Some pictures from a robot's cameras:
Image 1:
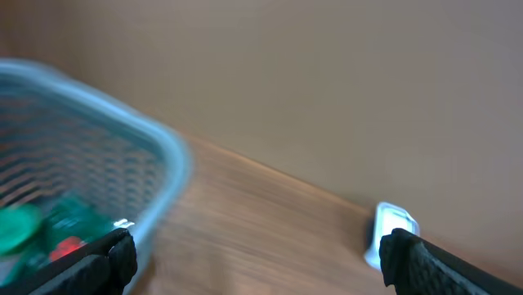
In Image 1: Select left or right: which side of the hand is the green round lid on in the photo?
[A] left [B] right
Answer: [A]
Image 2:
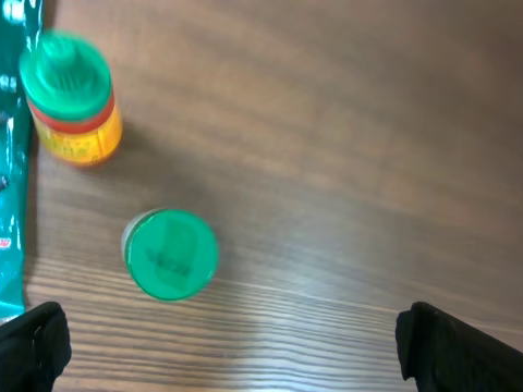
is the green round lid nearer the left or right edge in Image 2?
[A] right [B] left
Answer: [B]
